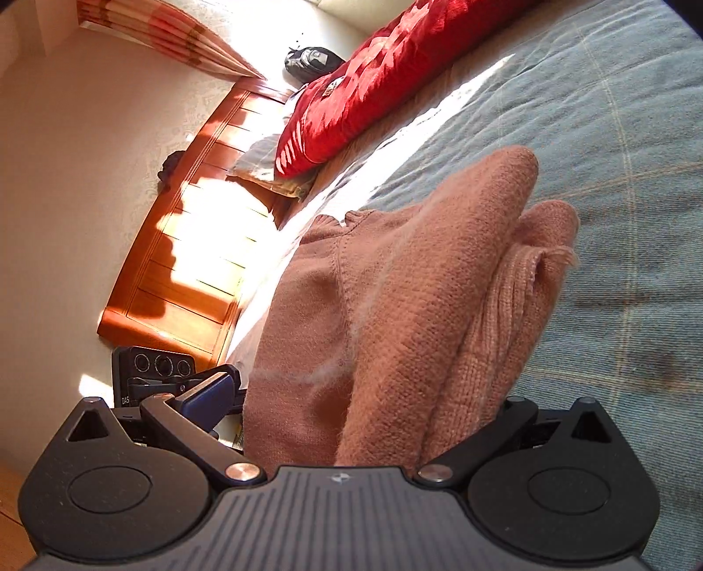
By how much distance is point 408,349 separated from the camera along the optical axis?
86 millimetres

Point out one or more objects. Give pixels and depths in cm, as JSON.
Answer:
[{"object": "wooden headboard", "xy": [198, 246], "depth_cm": 123.3}]

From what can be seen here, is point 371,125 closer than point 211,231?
Yes

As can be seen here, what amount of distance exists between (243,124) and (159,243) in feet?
2.276

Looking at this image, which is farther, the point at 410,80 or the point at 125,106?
the point at 125,106

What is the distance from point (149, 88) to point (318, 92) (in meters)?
0.964

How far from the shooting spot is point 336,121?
0.830 meters

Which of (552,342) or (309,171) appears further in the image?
(309,171)

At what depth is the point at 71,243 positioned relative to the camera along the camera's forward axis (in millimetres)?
1051

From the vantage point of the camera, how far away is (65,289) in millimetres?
1031

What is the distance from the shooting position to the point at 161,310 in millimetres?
1151

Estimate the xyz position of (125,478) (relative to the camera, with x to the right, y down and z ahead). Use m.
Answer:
(-0.043, 0.035, 0.048)

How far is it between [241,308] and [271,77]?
1263 mm

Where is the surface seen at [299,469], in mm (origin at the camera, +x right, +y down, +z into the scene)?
(-9, 34, 61)

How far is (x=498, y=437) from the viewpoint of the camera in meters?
0.069

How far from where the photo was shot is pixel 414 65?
1.806 feet

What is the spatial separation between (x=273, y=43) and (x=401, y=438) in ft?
7.338

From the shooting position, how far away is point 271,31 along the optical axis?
1529 mm
